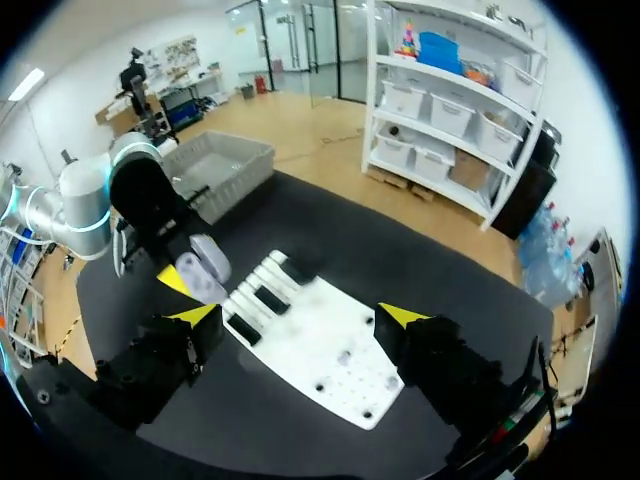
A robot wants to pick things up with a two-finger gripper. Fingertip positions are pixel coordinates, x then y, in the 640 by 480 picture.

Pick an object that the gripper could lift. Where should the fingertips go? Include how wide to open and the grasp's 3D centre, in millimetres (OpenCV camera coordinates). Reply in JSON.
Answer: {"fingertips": [[239, 342], [257, 322]], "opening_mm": 43, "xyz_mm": [-86, 146, 278]}

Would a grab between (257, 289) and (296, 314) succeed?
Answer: Yes

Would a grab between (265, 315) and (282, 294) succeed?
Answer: Yes

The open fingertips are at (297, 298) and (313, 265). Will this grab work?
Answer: Yes

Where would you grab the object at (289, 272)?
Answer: [[299, 294], [305, 263]]

